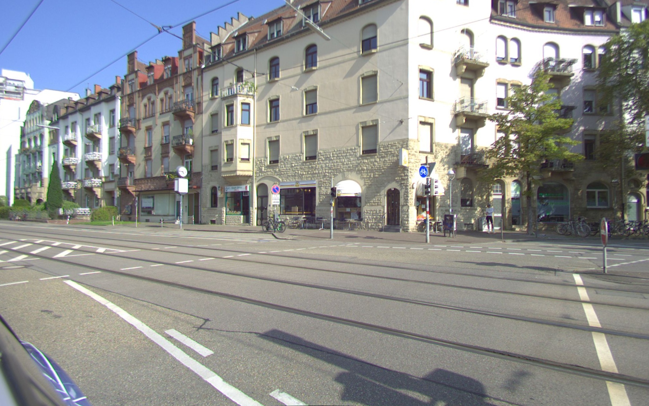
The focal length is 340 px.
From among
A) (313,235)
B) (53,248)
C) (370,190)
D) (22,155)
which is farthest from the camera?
(22,155)

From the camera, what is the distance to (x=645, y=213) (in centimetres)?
2578

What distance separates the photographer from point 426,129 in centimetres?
2262

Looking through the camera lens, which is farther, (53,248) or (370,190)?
(370,190)

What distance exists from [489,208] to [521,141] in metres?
4.43

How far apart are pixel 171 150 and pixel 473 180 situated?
3001 cm

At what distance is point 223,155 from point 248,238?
11.3 metres

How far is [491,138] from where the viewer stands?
80.2 feet

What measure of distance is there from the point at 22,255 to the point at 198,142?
23.6 m

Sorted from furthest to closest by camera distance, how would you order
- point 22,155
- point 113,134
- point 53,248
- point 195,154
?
point 22,155 > point 113,134 > point 195,154 > point 53,248

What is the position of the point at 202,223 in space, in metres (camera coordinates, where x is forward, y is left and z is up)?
(32.98, 11.44, -2.04)

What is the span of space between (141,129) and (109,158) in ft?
27.9

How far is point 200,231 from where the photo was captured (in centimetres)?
2679

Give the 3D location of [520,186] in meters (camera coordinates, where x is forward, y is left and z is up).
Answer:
(25.18, -15.03, 1.13)

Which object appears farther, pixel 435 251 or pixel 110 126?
pixel 110 126

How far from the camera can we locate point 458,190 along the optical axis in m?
23.3

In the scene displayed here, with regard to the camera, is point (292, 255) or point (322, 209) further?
point (322, 209)

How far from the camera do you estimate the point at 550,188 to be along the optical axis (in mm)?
28073

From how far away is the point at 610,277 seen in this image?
23.5 feet

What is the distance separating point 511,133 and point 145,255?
845 inches

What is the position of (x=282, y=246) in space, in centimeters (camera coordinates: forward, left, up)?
(1521, 165, -196)

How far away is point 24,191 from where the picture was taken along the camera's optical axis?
2261 inches

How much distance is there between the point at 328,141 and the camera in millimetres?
25037
